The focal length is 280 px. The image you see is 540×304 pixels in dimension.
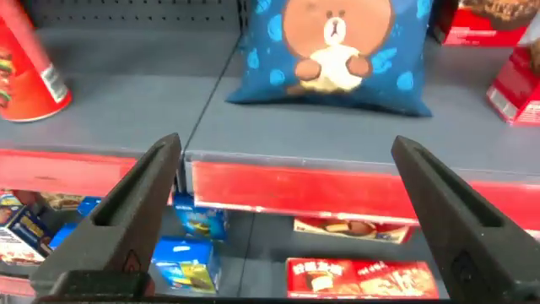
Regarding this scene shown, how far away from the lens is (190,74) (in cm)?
35.0

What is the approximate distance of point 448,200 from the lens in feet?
0.281

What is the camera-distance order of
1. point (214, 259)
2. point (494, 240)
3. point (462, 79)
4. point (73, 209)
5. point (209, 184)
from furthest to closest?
1. point (73, 209)
2. point (214, 259)
3. point (462, 79)
4. point (209, 184)
5. point (494, 240)

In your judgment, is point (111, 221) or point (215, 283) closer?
point (111, 221)

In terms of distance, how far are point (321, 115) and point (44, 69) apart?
27.9 cm

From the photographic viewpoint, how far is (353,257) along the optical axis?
23.67 inches

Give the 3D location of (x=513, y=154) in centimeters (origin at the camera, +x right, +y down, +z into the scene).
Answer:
(20.7, 0.2, 23.5)

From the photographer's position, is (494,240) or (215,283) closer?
(494,240)

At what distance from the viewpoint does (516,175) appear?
21.9 cm

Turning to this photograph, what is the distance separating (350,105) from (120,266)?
26.3 cm

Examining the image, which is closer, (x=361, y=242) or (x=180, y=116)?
(x=180, y=116)

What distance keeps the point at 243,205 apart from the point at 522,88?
0.274 metres

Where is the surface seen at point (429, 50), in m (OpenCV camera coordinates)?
(0.223, -0.142, 0.386)

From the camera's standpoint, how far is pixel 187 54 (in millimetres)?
392

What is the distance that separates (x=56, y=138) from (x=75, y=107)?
5.1cm

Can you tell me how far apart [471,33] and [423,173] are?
39.3 centimetres

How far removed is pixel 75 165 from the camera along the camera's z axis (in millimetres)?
254

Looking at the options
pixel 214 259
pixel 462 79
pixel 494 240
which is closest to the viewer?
pixel 494 240

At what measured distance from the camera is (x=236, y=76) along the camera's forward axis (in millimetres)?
344

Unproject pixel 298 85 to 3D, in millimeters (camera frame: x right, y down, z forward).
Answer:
(27, -63, 265)

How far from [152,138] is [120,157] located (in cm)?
3.3

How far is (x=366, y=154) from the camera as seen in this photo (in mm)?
240

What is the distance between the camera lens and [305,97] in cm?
28.7
